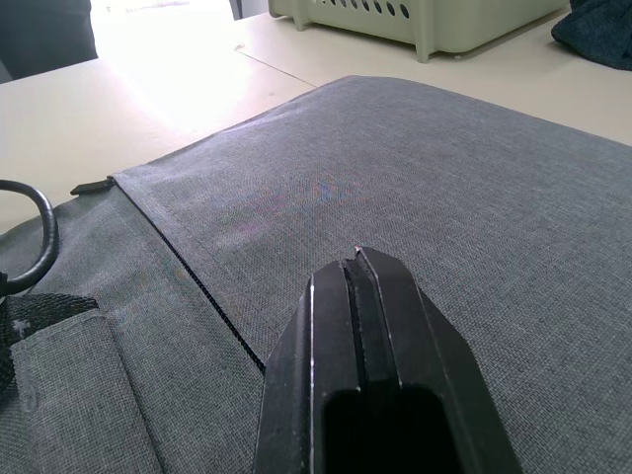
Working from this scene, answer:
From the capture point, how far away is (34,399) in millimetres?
91

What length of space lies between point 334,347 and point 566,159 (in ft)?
0.501

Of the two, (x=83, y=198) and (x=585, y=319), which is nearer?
(x=585, y=319)

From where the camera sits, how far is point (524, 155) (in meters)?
0.167

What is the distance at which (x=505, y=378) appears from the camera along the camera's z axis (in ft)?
0.273

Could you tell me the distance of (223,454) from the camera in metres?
0.080

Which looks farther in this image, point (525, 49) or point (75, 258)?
point (525, 49)

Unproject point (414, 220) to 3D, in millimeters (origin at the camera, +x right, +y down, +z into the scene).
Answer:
(33, -5, 133)

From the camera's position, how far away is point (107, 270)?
13.6 centimetres

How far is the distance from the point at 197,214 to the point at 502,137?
141 millimetres

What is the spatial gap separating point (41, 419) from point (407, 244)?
0.342 ft

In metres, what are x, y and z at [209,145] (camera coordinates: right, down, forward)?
(-0.058, -0.049, 0.211)

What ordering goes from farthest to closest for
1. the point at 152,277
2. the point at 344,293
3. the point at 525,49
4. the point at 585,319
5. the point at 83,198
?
the point at 525,49 → the point at 83,198 → the point at 152,277 → the point at 585,319 → the point at 344,293

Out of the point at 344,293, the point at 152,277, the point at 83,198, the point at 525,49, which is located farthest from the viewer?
the point at 525,49

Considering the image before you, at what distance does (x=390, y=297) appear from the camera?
0.224ft

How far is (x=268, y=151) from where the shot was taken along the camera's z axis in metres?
0.190

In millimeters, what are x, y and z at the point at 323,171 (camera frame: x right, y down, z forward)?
(2, -27, 166)

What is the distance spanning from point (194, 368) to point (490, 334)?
0.072 metres

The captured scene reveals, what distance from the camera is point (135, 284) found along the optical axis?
126 millimetres

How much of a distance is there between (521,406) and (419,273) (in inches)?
1.68

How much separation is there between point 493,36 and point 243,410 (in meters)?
0.455

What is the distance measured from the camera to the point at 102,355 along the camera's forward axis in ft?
0.325
